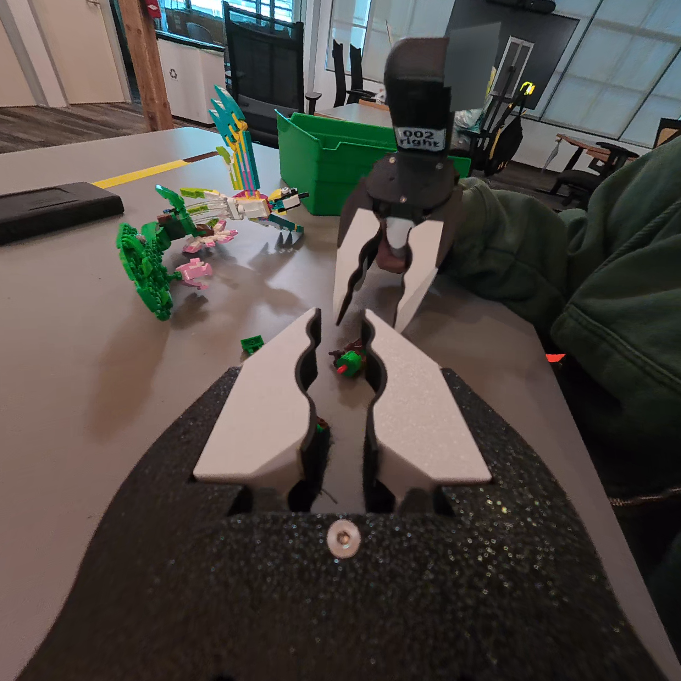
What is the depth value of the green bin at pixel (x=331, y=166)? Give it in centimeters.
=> 40.1 centimeters
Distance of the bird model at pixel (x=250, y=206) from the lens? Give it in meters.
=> 0.298 meters
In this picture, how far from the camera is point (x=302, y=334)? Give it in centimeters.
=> 11.1 centimeters
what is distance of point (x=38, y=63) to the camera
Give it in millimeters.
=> 2881 millimeters
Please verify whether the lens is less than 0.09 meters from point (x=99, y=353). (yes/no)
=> no
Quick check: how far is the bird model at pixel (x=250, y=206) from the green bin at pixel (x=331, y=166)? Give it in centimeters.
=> 16.8 centimeters
